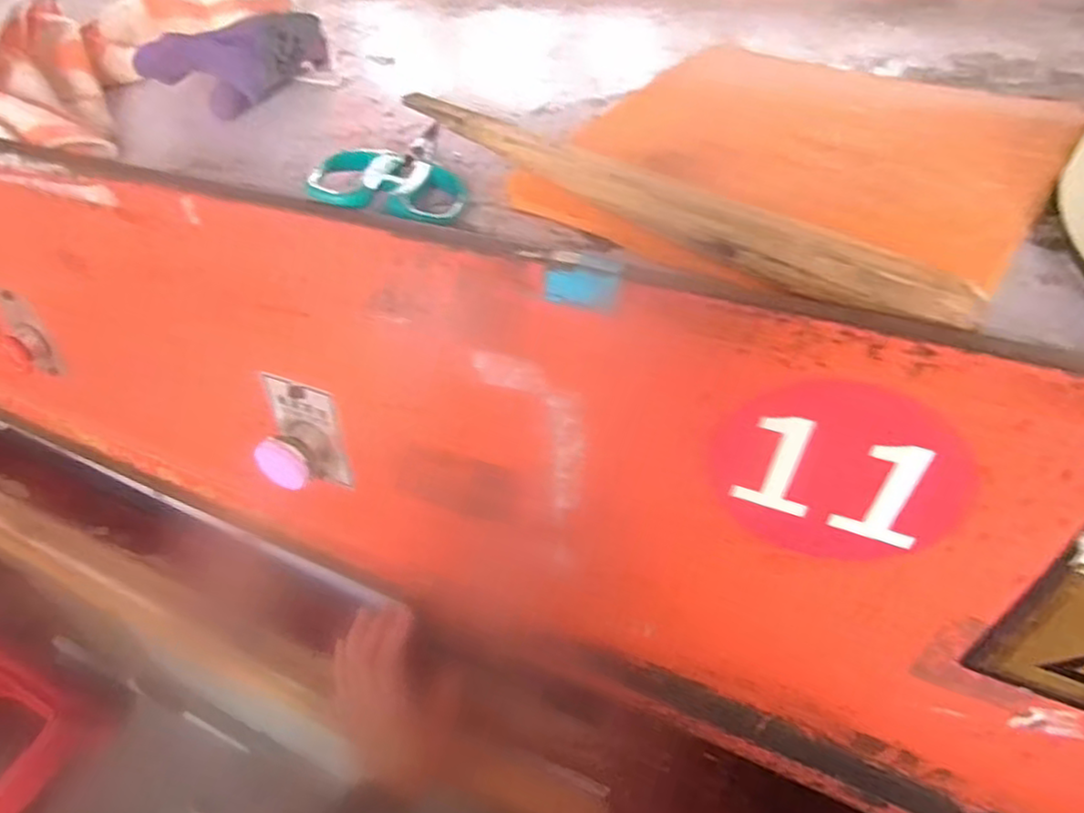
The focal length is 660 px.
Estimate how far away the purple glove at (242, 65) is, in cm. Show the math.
Opposite edges: (141, 78), (326, 37)
Physical size: about 14.1 cm
Size in the image = sqrt((326 - 141)^2 + (78 - 37)^2) = 189 px
Depth = focal length * physical size / size in the image = 660 * 14.1 / 189 = 49.2 cm
